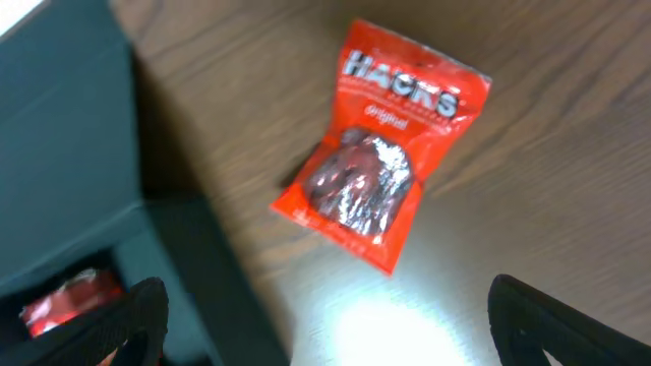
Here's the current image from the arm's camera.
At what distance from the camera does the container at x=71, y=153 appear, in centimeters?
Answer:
27.9 cm
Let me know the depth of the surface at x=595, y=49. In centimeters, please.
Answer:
24.0 cm
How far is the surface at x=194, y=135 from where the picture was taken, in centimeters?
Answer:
30.7 cm
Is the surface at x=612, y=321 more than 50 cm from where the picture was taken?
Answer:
No
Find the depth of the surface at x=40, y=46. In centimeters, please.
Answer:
32.9 cm
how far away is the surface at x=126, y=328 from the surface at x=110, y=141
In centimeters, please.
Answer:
23.1 cm
